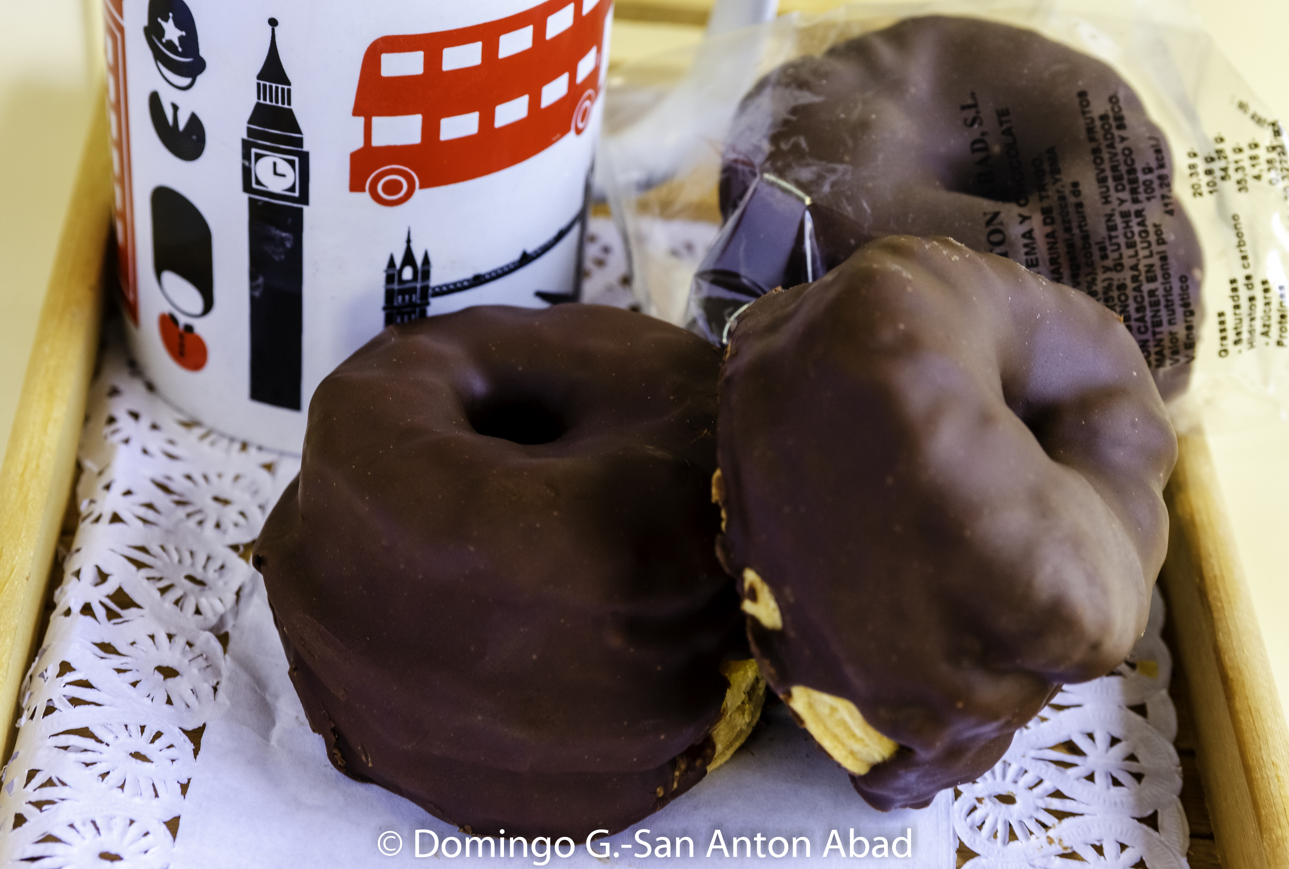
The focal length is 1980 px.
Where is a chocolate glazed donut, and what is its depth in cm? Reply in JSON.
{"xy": [939, 503], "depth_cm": 27.3}
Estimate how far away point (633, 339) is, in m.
0.34
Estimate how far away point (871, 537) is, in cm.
27.5
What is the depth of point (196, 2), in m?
0.32
